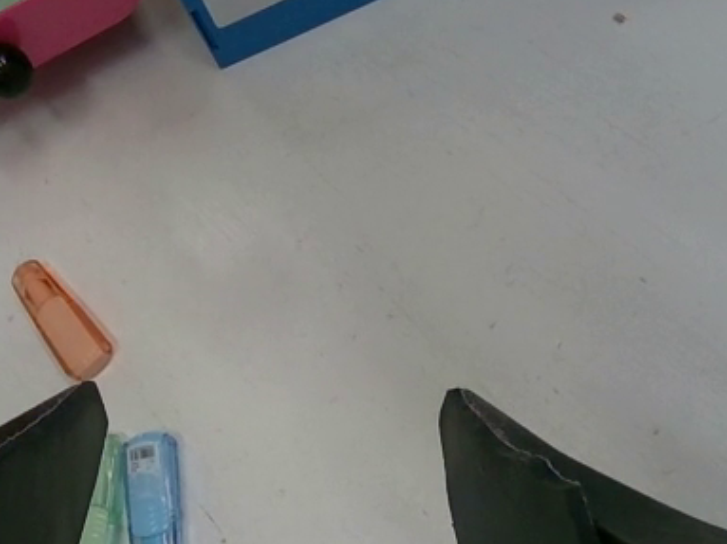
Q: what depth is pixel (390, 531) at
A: Approx. 0.317 m.
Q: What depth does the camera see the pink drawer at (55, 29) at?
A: Approx. 0.413 m.
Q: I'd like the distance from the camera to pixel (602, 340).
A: Approx. 0.335 m.
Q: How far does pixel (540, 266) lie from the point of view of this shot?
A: Approx. 0.356 m.
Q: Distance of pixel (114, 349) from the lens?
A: Approx. 0.384 m.
